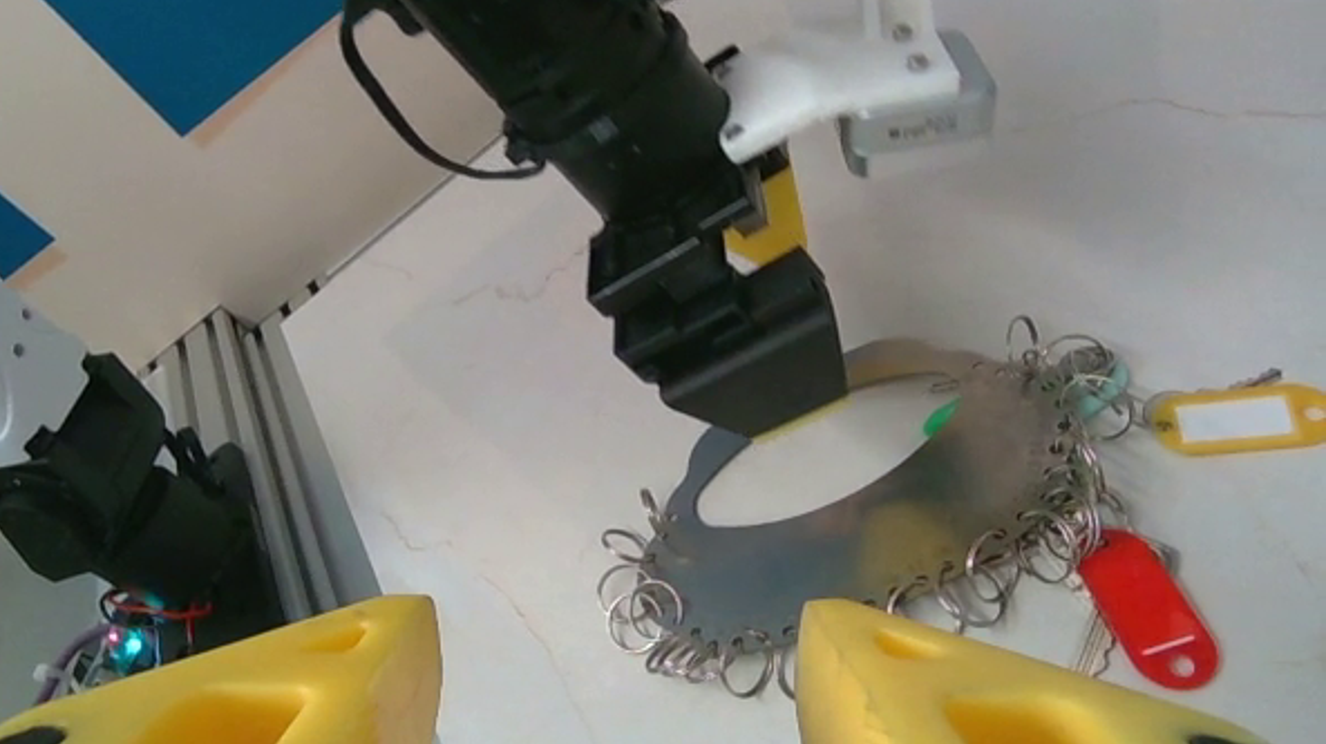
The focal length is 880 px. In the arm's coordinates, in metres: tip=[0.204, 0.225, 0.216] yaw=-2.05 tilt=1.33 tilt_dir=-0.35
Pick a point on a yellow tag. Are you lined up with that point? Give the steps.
Yellow tag: pixel (1237, 421)
Spot straight below the gripper: below the image
Gap right in the image ≈ 0.119 m
Gap up in the image ≈ 0.140 m
Image right, in the arm's axes = (cos(yaw), sin(yaw)) = (cos(-2.05), sin(-2.05)) = (-0.461, -0.887)
Image up, in the arm's axes = (-sin(yaw), cos(yaw)) = (0.887, -0.461)
Move = gap right × image right + gap up × image up = 0.119 × (-0.461, -0.887) + 0.140 × (0.887, -0.461) = (0.069, -0.170) m
Goal = tip + move = (0.204, 0.225) + (0.069, -0.170) = (0.273, 0.055) m
Length of the move = √(0.069² + (-0.170)²) = 0.183 m
Lined up (within 0.02 m)? 0.183 ≥ 0.02, so no
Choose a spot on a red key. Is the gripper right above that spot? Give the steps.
Red key: pixel (1148, 604)
Spot straight below the gripper: below the image
Gap right in the image ≈ 0.070 m
Gap up in the image ≈ 0.086 m
Image right, in the arm's axes = (cos(yaw), sin(yaw)) = (cos(-2.05), sin(-2.05)) = (-0.461, -0.887)
Image up, in the arm's axes = (-sin(yaw), cos(yaw)) = (0.887, -0.461)
Move = gap right × image right + gap up × image up = 0.070 × (-0.461, -0.887) + 0.086 × (0.887, -0.461) = (0.044, -0.102) m
Goal = tip + move = (0.204, 0.225) + (0.044, -0.102) = (0.248, 0.123) m
Length of the move = √(0.044² + (-0.102)²) = 0.111 m
Lined up (within 0.02 m)? 0.111 ≥ 0.02, so no
